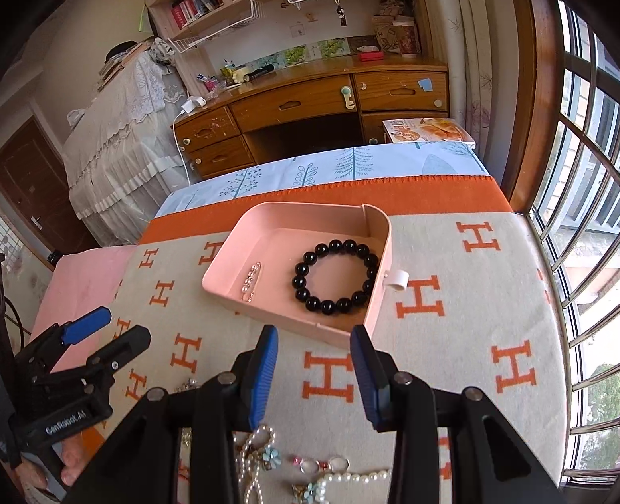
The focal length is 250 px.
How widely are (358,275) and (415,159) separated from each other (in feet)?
0.77

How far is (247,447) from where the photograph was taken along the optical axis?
164 mm

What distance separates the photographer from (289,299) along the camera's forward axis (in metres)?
0.25

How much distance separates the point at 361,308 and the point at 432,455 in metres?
0.18

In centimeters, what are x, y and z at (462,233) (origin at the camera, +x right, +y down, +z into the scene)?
(17.4, -2.3, 24.1)

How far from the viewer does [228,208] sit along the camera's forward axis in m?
0.39

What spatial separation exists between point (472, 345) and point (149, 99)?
57.96 inches

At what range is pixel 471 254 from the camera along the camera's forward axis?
222 millimetres

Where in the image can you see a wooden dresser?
(312, 105)

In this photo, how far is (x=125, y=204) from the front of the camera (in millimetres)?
1221

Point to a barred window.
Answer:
(593, 192)

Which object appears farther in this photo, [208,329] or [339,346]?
[208,329]

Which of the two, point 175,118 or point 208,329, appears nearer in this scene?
point 208,329

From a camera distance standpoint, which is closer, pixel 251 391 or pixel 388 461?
pixel 251 391

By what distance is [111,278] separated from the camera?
0.65 metres

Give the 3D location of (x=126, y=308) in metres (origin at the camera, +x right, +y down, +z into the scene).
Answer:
(-0.318, 0.092, 0.327)

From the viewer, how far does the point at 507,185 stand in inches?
23.51

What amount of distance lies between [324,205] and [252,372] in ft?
0.67

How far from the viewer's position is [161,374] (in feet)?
0.77

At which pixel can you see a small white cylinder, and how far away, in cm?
[398,280], 19.9 cm
